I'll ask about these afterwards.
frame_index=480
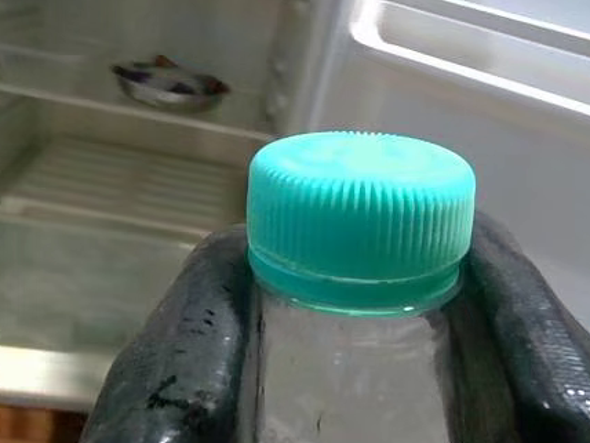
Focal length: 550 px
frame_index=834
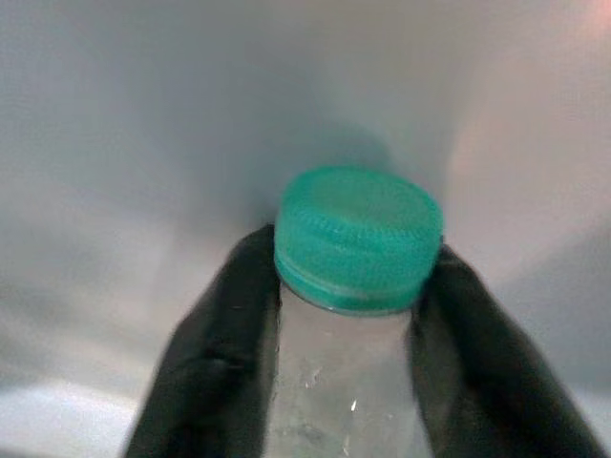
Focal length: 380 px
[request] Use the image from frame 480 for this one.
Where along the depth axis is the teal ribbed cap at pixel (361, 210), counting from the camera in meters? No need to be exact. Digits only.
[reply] 0.07
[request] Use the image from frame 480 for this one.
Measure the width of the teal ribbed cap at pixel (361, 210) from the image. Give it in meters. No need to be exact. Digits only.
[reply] 0.03
